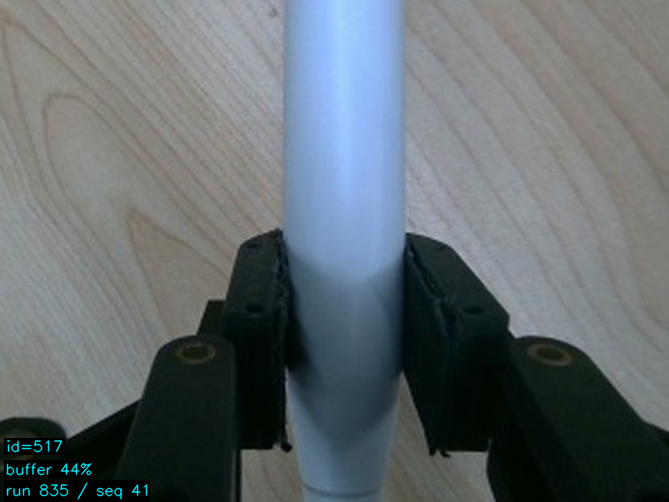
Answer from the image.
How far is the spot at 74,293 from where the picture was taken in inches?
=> approximately 5.2 inches
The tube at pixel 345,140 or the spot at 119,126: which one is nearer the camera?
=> the tube at pixel 345,140
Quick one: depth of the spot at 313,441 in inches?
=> approximately 3.7 inches
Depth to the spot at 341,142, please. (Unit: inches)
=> approximately 3.4 inches
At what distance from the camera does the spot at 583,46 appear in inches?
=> approximately 5.3 inches
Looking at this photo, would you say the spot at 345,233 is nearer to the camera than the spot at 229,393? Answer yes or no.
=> no
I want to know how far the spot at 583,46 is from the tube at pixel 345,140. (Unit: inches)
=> approximately 3.4 inches
